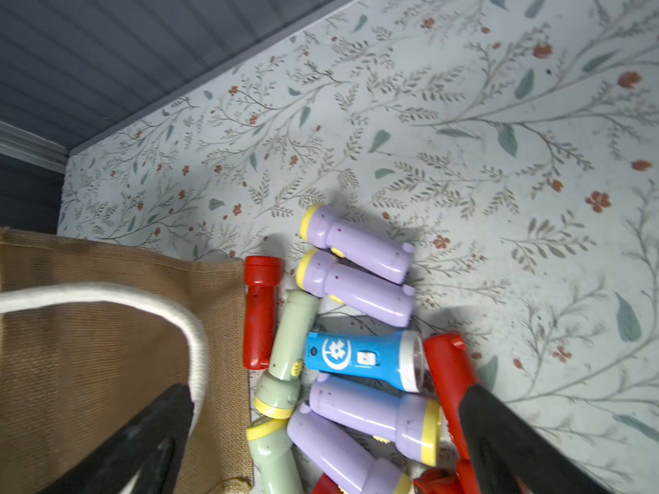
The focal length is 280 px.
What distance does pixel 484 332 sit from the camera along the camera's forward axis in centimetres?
25.6

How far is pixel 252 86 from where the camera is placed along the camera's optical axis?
43.4 centimetres

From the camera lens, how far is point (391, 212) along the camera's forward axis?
31.1 centimetres

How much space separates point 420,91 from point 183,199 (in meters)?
0.385

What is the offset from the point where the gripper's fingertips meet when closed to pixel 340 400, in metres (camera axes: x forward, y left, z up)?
(0.168, -0.010, -0.086)

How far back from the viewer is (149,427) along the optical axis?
2.84 inches

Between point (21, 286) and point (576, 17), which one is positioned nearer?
point (21, 286)

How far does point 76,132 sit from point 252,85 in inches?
20.70

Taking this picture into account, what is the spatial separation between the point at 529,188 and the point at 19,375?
16.42 inches

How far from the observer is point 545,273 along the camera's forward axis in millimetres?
245

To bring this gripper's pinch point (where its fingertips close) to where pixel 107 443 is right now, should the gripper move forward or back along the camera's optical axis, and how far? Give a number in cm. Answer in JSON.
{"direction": "back", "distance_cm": 3.4}

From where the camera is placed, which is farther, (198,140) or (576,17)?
(198,140)

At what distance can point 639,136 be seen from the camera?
233mm

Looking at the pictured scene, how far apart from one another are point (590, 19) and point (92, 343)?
0.519m

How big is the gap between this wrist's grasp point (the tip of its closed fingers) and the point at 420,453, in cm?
18.0

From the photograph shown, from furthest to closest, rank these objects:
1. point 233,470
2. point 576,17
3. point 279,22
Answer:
1. point 279,22
2. point 233,470
3. point 576,17

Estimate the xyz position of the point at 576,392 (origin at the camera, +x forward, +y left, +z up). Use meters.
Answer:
(0.223, -0.198, -0.108)

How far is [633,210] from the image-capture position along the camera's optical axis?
227 millimetres

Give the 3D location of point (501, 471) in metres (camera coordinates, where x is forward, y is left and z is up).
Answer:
(0.083, -0.051, -0.062)

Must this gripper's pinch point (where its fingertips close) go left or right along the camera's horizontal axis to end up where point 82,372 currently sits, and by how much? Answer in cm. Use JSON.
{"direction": "left", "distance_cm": 18.8}

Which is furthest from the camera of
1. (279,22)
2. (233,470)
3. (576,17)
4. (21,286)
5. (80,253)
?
(279,22)

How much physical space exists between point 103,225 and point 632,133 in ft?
2.504

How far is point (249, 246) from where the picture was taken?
0.384 metres

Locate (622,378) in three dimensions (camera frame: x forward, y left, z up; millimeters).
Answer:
(214, -225, -94)

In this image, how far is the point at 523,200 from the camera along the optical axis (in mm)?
260

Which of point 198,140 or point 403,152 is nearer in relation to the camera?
point 403,152

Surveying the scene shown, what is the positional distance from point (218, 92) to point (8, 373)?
43.2 centimetres
